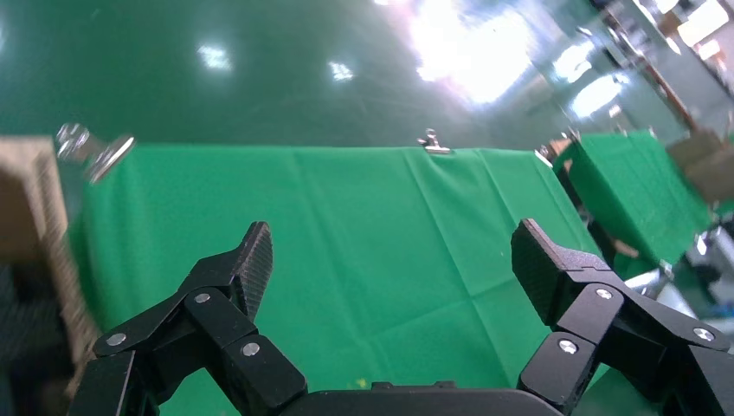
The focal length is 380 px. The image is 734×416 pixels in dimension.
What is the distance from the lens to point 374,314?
601mm

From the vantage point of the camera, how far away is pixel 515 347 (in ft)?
2.45

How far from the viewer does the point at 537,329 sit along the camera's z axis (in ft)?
2.67
